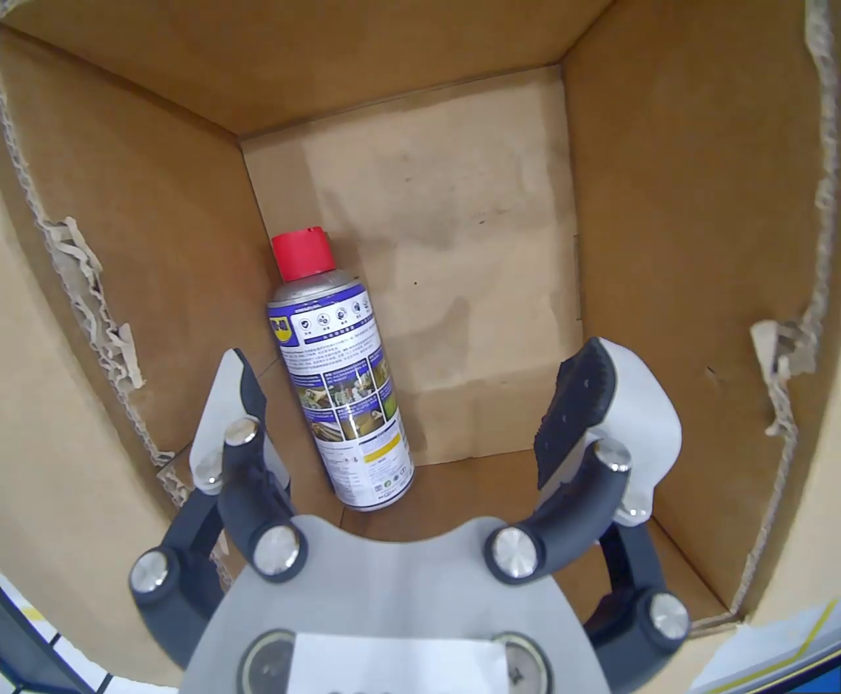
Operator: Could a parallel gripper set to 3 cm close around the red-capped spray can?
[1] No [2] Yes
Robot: [1] No
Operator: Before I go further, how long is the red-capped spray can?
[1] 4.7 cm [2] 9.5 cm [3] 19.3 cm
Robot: [3] 19.3 cm
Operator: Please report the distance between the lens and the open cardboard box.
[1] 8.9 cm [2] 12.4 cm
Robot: [2] 12.4 cm
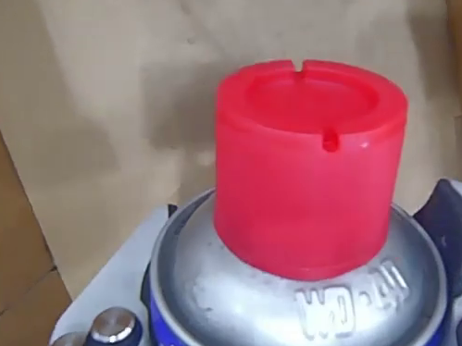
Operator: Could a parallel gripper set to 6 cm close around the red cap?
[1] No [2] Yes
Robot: [2] Yes
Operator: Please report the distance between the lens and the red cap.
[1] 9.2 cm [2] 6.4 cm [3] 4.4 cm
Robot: [2] 6.4 cm
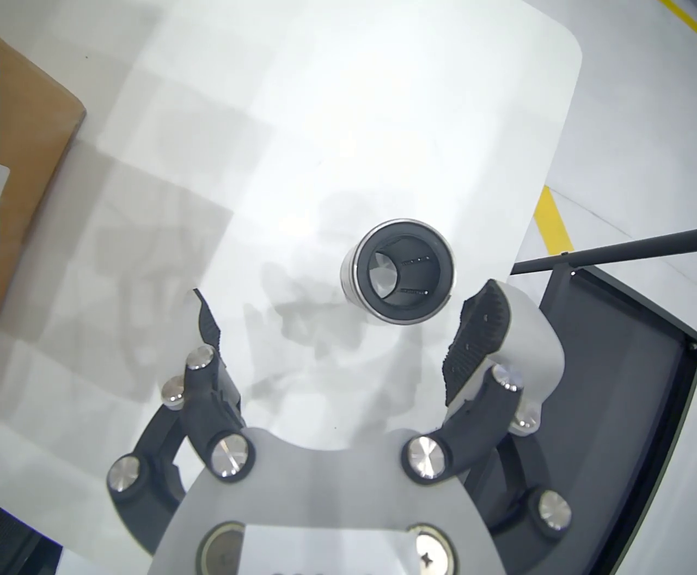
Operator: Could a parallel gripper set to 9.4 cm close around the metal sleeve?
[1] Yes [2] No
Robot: [1] Yes
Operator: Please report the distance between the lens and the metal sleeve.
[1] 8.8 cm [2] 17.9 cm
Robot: [2] 17.9 cm
